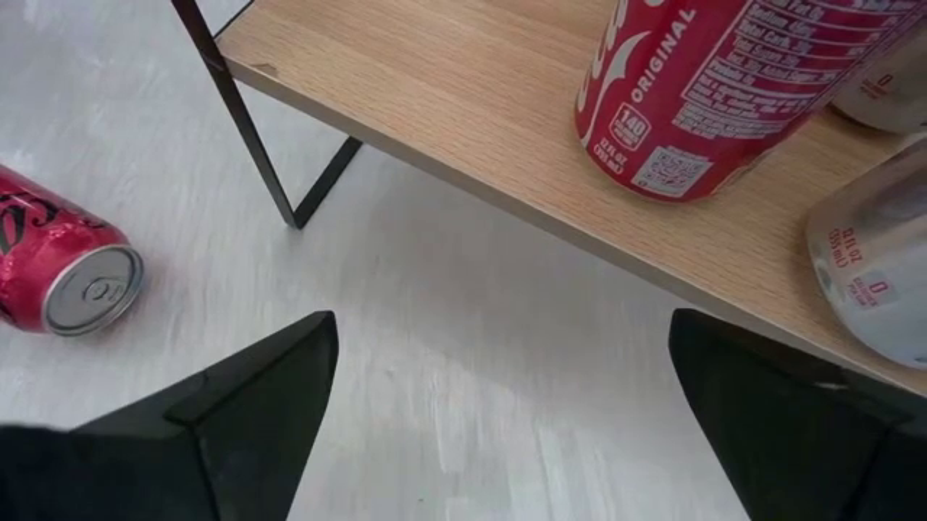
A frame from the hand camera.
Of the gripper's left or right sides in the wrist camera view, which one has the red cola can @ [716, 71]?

right

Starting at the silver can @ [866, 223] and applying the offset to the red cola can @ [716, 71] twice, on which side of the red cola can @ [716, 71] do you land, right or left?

left

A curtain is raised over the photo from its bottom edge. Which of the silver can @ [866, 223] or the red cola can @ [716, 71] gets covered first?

the silver can

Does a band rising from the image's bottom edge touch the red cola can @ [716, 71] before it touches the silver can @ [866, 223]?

no

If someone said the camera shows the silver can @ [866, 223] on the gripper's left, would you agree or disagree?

disagree

